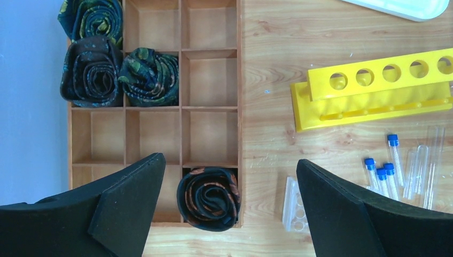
1. The wooden divided tray @ column 189, row 29 doesn't move. Which way, right or left, does the yellow tube rack @ column 417, row 99 need to travel in the image to reach it?
left
2. Image-space vertical direction needed to move the wooden divided tray @ column 189, row 29 onto the yellow tube rack @ column 417, row 99: up or down?
down
3. Would the fingertips overshoot the level of the yellow tube rack @ column 417, row 99 were the gripper moved 30 cm forward along its axis?
Yes.
4. Looking at this image, if the gripper moves 20 cm forward, will the fingertips stop short of the wooden divided tray @ column 189, row 29?
Yes.
